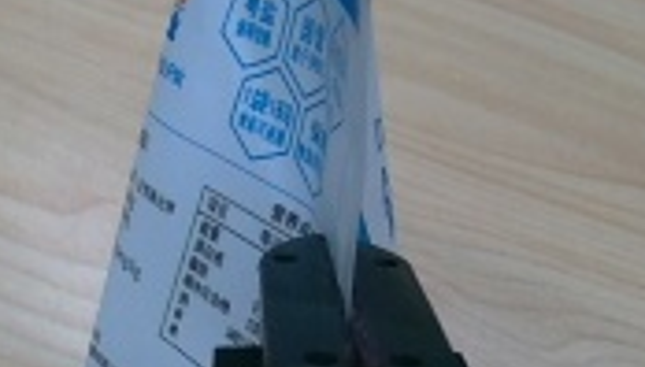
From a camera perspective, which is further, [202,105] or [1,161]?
[1,161]

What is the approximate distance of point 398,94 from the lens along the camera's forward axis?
300 mm

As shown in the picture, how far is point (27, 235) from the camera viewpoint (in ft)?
0.814

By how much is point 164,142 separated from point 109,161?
14.5 centimetres

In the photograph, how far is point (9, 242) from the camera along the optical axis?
24.6 centimetres

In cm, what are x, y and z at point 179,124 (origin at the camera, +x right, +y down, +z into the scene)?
(-2.3, -0.9, 12.8)

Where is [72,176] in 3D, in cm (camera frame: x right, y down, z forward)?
(-8.3, -0.2, 26.4)

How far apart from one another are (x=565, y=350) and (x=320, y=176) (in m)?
0.156

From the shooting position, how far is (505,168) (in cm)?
28.4

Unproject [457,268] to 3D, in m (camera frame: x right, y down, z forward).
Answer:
(0.042, 0.027, 0.257)

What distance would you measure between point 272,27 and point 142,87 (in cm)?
18.9

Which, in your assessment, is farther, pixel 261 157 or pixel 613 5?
pixel 613 5

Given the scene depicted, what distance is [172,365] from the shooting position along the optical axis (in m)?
0.142

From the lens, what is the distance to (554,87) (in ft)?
1.018

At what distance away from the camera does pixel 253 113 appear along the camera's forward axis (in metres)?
0.117

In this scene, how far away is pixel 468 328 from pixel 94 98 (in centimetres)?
15.1

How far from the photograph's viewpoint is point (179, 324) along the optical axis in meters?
0.138

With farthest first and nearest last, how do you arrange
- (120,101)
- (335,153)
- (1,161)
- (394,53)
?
(394,53)
(120,101)
(1,161)
(335,153)

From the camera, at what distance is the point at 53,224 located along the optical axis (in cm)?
25.2

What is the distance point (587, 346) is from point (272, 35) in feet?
0.564

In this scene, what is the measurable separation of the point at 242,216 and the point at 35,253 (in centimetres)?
14.4

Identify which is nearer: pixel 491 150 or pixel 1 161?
pixel 1 161

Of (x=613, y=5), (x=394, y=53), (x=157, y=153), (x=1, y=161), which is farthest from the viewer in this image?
(x=613, y=5)
